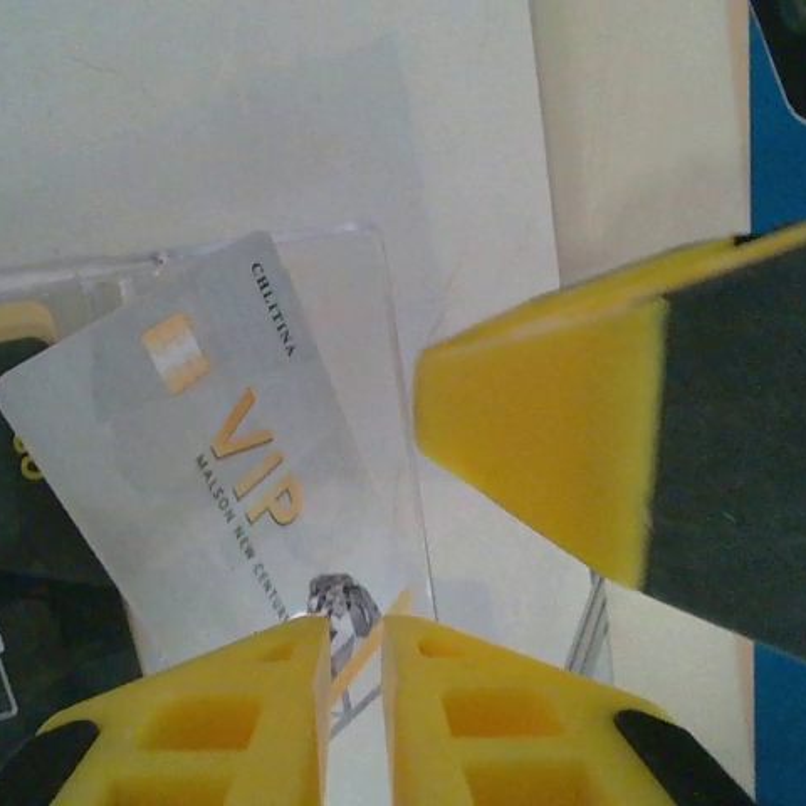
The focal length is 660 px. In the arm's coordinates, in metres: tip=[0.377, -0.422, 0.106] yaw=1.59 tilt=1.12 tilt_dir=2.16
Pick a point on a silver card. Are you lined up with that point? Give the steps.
Silver card: at (225, 471)
Spot straight below the gripper: (217, 623)
Offset right in the picture: about 0.000 m
Offset up in the picture: about 0.024 m
Picture right, in the arm's axes = (cos(yaw), sin(yaw)) = (cos(1.59), sin(1.59)) = (-0.019, 1.000)
Picture up, in the arm's axes = (-sin(yaw), cos(yaw)) = (-1.000, -0.019)
Move = offset right * picture right + offset up * picture up = 0.000 * (-0.019, 1.000) + 0.024 * (-1.000, -0.019) = (-0.024, 0.000) m
Goal = tip + move = (0.377, -0.422) + (-0.024, 0.000) = (0.353, -0.422) m
Length of the move = sqrt((-0.024)^2 + 0.000^2) = 0.024 m
Lined up (within 0.02 m)? 0.024 >= 0.02, so no
